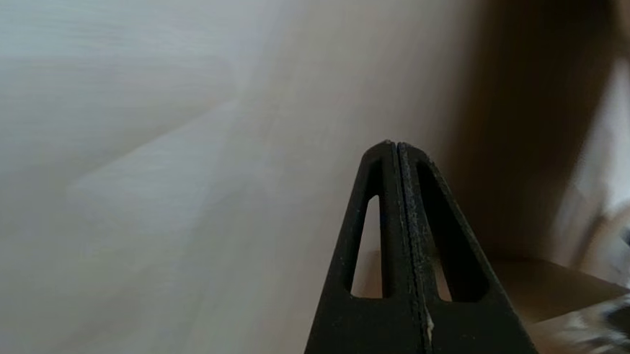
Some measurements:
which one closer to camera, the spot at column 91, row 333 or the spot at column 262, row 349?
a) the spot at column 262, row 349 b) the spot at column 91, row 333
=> b)
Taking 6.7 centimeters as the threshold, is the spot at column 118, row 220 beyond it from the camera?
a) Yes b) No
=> a)
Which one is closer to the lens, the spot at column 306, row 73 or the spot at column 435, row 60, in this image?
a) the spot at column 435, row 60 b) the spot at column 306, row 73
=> b)
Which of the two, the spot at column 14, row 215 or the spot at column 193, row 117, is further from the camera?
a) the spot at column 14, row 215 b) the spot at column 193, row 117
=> b)
